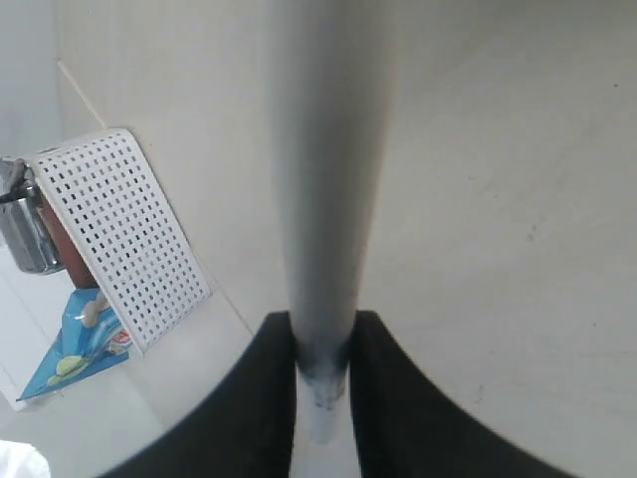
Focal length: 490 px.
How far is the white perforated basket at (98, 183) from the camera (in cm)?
46.2
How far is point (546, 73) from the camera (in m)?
0.157
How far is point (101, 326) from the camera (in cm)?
45.5
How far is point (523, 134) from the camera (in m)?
0.173
